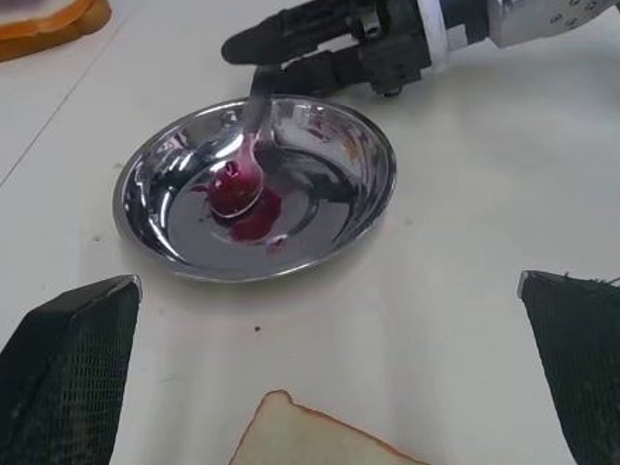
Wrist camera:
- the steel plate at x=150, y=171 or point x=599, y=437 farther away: The steel plate at x=150, y=171.
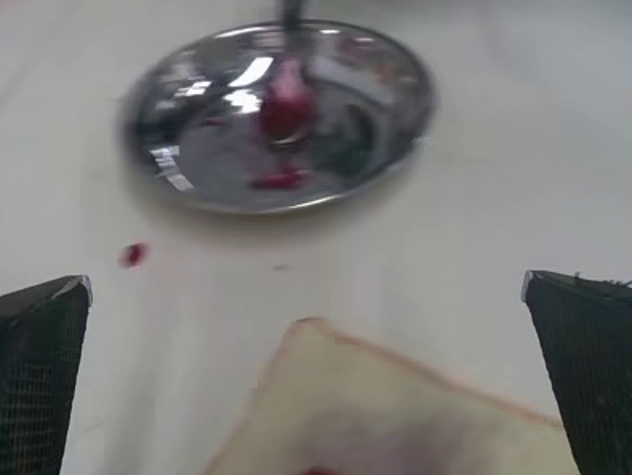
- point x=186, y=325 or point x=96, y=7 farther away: Point x=96, y=7.
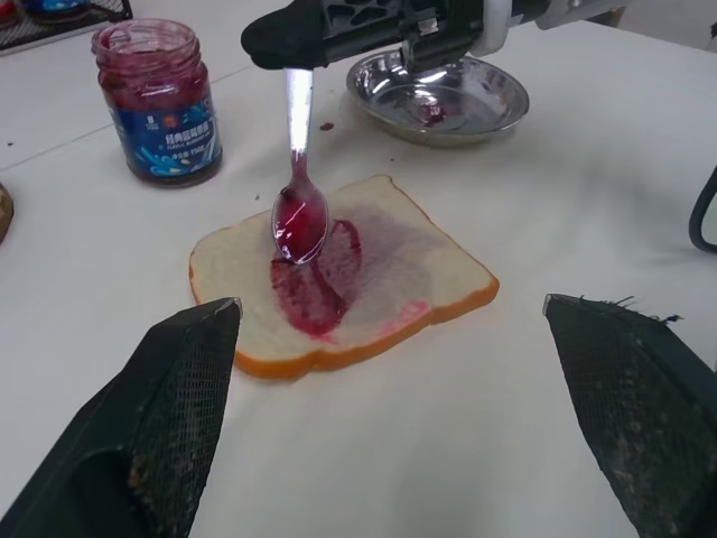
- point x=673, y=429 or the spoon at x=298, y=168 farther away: The spoon at x=298, y=168.
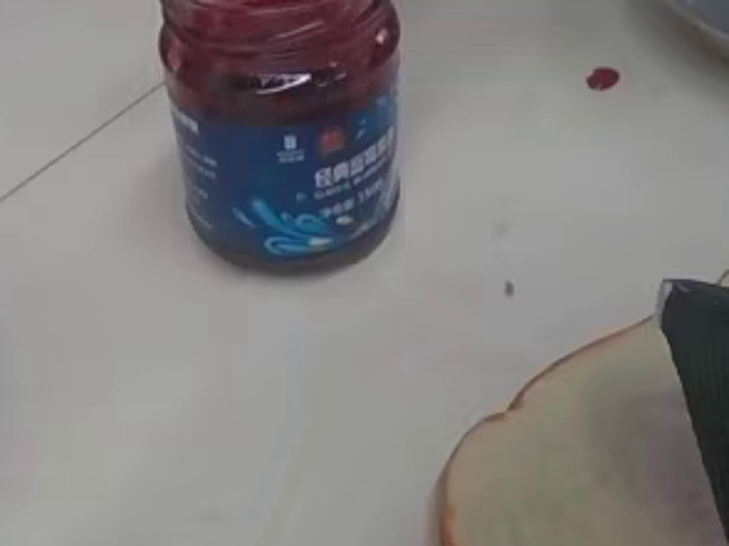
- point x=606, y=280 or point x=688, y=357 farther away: Point x=606, y=280.
